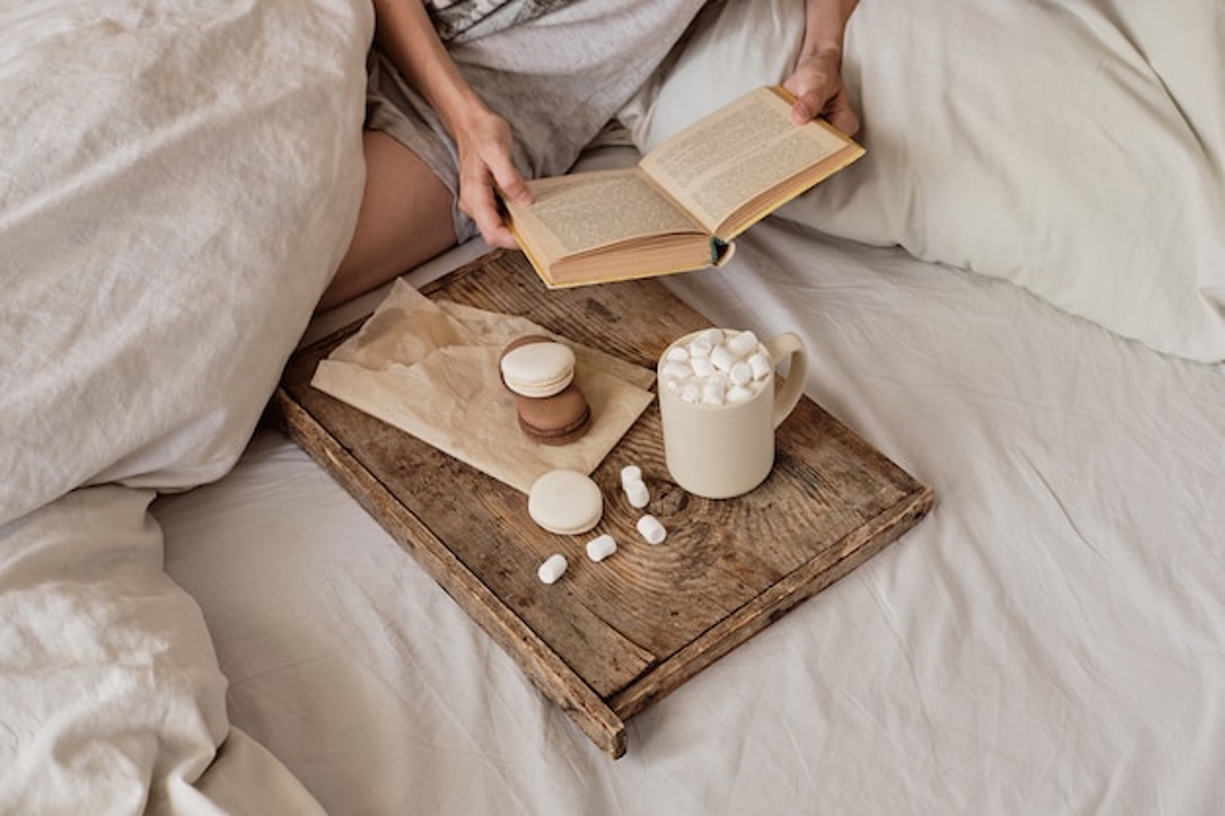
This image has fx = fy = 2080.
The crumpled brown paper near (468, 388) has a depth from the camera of 146 centimetres.
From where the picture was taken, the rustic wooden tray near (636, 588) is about 133 centimetres away.
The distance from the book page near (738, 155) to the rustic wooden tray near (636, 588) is 36 centimetres.
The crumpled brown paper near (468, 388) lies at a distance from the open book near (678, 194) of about 21 centimetres.
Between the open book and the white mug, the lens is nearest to the white mug.
